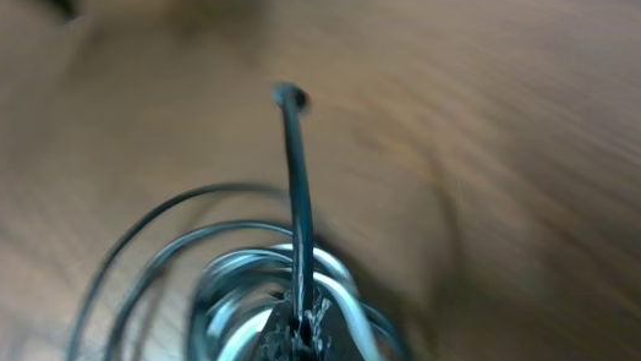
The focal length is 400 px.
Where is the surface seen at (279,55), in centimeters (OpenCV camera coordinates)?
(-3.0, -8.9, 28.4)

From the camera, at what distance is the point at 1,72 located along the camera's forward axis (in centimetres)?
29.3

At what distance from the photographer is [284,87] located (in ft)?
0.881

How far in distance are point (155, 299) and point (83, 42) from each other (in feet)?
0.706

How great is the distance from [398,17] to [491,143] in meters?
0.115

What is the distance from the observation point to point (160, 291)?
21.9cm

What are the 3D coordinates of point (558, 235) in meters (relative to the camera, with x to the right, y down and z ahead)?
(0.129, 0.030, 0.223)

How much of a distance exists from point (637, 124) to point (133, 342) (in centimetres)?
31.8

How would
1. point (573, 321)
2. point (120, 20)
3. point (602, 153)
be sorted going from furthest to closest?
point (120, 20), point (602, 153), point (573, 321)

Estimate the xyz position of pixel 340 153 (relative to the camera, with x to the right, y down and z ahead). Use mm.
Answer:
(12, -17, 250)

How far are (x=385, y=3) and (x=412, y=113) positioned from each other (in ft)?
0.318

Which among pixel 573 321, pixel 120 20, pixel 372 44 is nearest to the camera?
pixel 573 321

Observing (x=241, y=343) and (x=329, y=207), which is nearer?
(x=241, y=343)

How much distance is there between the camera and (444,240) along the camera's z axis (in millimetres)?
224

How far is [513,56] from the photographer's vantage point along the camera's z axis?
273 millimetres

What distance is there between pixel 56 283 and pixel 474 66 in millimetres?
296

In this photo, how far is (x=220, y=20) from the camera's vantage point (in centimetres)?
30.1

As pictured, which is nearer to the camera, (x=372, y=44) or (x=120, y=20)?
(x=372, y=44)

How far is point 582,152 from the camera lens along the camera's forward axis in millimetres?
242

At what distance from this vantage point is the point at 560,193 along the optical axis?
0.232 meters

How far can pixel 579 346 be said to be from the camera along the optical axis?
0.654 feet

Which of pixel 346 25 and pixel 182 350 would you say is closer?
pixel 182 350

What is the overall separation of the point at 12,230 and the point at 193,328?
0.458 feet
